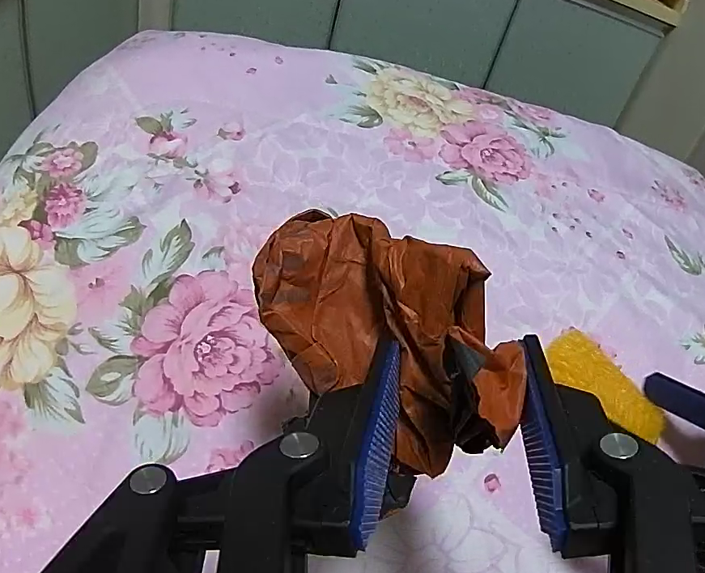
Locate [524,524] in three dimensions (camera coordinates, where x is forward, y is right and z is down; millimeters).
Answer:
(201, 73, 112)

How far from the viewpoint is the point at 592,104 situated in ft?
3.451

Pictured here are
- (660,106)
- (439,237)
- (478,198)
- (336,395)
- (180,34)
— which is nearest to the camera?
(336,395)

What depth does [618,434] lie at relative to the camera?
74 mm

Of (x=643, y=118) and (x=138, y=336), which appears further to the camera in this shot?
(x=643, y=118)

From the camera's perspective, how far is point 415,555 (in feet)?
0.611

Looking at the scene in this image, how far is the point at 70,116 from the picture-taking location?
313 millimetres

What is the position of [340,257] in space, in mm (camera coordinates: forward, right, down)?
(125, -3, -7)

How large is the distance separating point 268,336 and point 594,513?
195 millimetres

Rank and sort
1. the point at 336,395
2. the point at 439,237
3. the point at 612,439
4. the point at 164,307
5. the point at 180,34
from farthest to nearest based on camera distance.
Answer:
the point at 180,34
the point at 439,237
the point at 164,307
the point at 336,395
the point at 612,439

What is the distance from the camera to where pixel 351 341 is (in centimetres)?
11.8

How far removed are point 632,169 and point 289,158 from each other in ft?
1.096

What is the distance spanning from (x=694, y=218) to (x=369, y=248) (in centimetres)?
43.0

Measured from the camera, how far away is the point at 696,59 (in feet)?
2.602

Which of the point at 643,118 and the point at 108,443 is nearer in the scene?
the point at 108,443

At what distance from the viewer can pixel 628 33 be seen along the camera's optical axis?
89.2cm

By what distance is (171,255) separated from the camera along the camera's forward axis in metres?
0.260

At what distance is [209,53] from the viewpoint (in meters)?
0.390

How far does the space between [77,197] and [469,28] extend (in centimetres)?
91.6

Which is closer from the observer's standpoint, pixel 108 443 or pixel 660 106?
pixel 108 443

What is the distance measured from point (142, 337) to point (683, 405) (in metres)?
0.281

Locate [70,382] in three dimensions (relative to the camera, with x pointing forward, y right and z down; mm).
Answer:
(206, -135, 47)

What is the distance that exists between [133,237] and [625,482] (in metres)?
0.262
